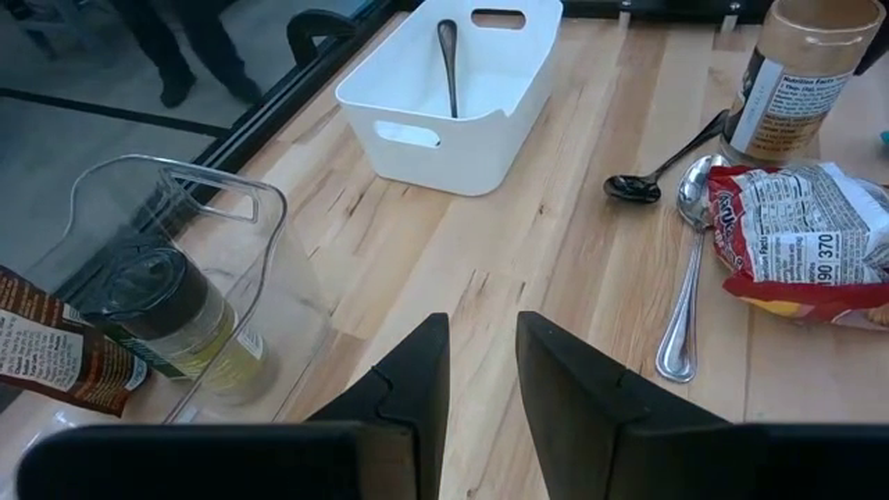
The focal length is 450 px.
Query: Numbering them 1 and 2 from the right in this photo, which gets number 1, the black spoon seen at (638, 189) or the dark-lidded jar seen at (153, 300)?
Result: the black spoon
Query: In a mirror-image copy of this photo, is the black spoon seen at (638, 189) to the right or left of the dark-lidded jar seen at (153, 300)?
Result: left
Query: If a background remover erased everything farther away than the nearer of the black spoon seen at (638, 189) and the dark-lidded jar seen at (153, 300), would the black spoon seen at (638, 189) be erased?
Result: yes
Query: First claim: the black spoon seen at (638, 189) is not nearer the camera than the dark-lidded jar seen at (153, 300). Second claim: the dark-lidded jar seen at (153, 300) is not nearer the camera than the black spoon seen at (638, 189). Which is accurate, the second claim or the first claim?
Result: the first claim
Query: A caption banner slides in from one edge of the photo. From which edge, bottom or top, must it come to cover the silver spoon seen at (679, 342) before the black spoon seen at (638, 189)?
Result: bottom
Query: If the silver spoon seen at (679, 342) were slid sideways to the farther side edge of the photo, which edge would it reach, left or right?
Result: left
